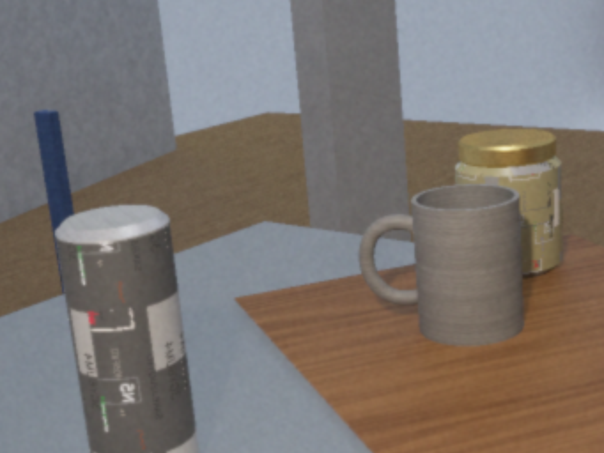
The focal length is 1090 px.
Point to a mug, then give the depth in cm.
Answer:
(459,262), 65.9 cm

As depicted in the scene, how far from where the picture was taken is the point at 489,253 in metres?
0.657

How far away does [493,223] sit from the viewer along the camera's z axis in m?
0.653

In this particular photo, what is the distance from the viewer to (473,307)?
0.665 meters

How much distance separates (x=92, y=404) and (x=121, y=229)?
8.8 centimetres

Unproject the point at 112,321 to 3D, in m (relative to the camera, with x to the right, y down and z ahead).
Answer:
(-0.087, 0.043, 0.503)

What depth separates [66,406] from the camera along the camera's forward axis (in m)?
0.645

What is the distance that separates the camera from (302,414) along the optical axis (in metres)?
0.602

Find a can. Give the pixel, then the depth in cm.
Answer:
(130,347), 50.7 cm

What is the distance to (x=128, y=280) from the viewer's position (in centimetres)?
50.0

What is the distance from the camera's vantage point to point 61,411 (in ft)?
2.094

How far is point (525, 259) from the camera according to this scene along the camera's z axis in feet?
2.547

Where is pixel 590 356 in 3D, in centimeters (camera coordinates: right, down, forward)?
(17.0, 7.7, 63.8)
